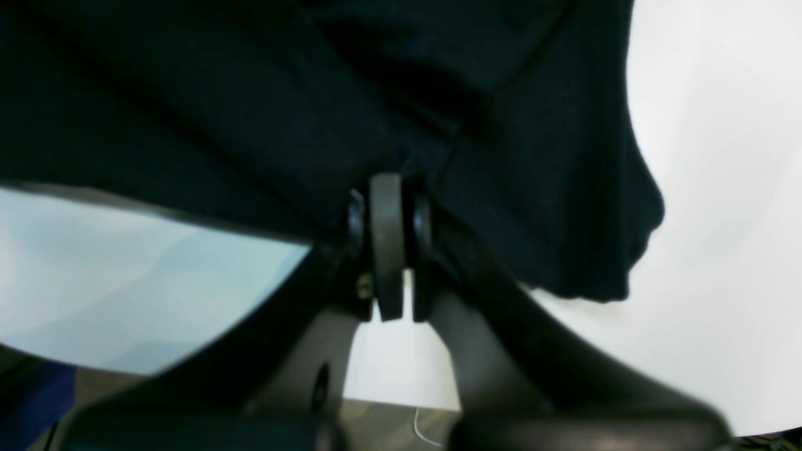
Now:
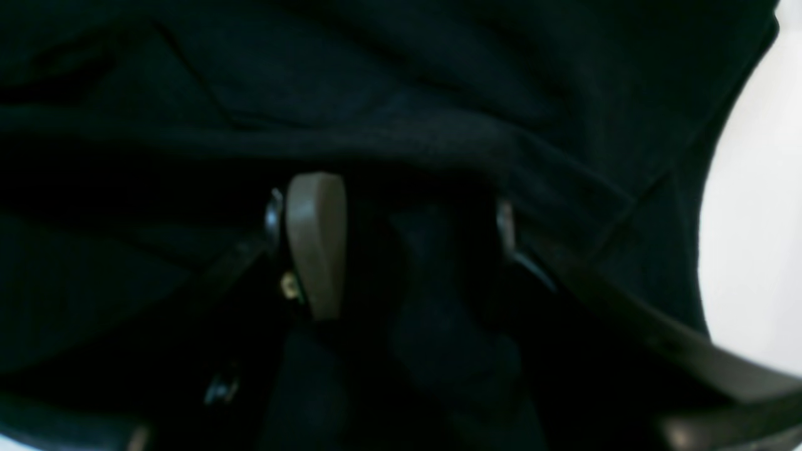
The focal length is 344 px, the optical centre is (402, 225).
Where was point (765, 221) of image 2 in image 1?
[672, 22]
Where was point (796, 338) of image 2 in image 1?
[689, 126]
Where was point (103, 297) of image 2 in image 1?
[80, 36]
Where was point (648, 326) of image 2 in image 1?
on the gripper
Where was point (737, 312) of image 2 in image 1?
[646, 99]
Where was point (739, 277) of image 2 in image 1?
[649, 69]
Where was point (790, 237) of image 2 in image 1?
[690, 38]
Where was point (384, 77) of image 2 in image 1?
out of view
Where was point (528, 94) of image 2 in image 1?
out of view
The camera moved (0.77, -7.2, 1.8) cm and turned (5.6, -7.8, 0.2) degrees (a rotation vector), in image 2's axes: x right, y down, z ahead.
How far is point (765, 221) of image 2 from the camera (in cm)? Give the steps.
Match in image 1: (672, 22)
Lens distortion: small
Without the rotation = (672, 22) rotated by (-5.6, 7.8, -0.2) degrees = (738, 42)
Shift in y = 42 - 221 = -179 px
Pixels from centre = 42 - 225 = -183 px
Depth = (focal length · move down - pixels from centre · move ahead) / shift = (344 · (-7.2) - (-183) · 1.8) / (-179) = (-2476.8 - (-329.4)) / (-179) = -2147.4 / (-179) = 12.0 cm
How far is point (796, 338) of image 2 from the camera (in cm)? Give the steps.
Match in image 1: (689, 126)
Lens distortion: too large to triangulate
Depth by eye ≈ 12.0 cm
